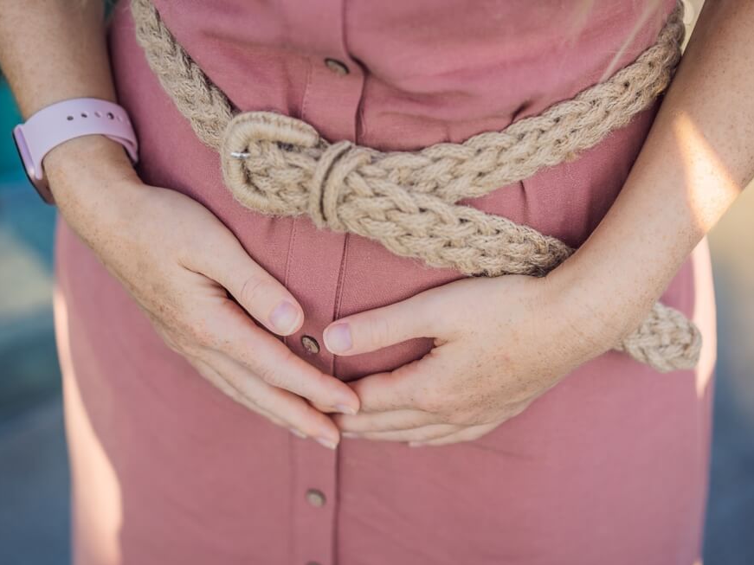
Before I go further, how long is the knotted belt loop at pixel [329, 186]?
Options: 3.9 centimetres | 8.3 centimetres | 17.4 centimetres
3.9 centimetres
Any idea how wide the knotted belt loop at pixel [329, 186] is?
1.5 centimetres
